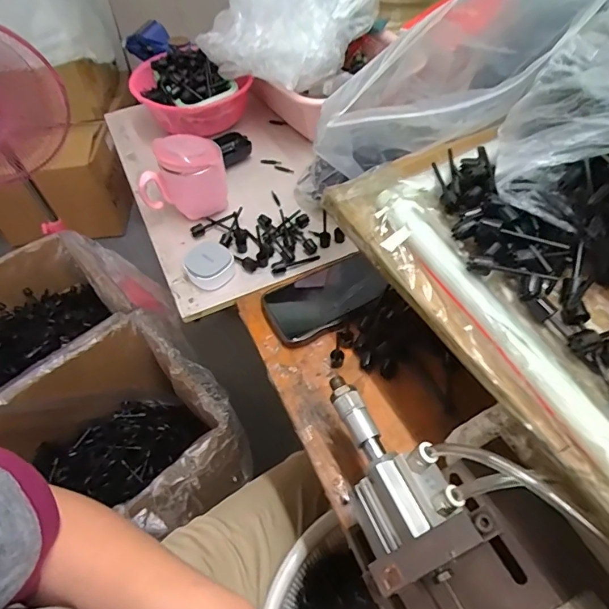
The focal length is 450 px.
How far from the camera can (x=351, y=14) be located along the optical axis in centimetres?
65.1

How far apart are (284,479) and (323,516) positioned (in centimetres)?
8.6

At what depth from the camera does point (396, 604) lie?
33.1 centimetres

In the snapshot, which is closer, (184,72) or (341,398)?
(341,398)

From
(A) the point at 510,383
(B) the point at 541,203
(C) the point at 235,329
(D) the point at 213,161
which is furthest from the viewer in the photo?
(C) the point at 235,329

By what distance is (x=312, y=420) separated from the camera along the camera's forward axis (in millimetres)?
440

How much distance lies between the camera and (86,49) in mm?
1333

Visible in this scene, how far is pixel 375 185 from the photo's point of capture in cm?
42.7

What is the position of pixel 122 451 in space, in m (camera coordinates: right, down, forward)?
(-0.366, 0.296, 0.907)

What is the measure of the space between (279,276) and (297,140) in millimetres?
303

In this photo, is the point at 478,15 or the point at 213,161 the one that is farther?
the point at 478,15

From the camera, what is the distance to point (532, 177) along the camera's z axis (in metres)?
0.36

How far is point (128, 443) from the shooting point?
917 mm

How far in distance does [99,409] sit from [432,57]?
34.57 inches

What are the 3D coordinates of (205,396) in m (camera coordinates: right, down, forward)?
(-0.163, 0.152, 0.745)

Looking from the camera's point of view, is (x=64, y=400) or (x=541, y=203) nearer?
(x=541, y=203)

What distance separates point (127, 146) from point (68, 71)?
883 millimetres

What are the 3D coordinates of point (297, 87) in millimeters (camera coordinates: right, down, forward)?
(-10, -300, 625)

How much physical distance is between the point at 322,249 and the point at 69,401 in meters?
0.60

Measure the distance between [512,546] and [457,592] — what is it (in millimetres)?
51

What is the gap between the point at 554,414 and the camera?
276mm

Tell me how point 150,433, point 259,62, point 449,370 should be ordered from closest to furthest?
point 449,370, point 259,62, point 150,433

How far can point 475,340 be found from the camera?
31.6cm
